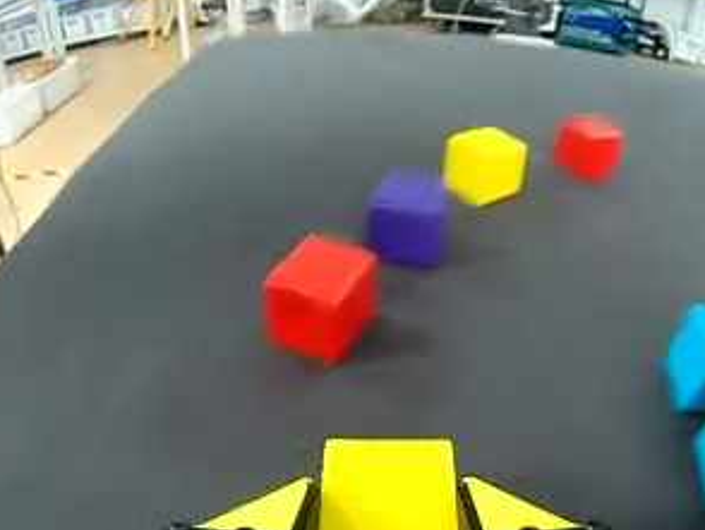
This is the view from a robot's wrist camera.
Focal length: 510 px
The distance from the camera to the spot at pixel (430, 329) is 20 cm.
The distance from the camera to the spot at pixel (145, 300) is 21 cm.
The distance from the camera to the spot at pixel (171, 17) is 371 cm.
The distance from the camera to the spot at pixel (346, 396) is 17 cm.
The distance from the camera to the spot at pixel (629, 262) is 23 cm.
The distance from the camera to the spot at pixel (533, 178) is 29 cm.
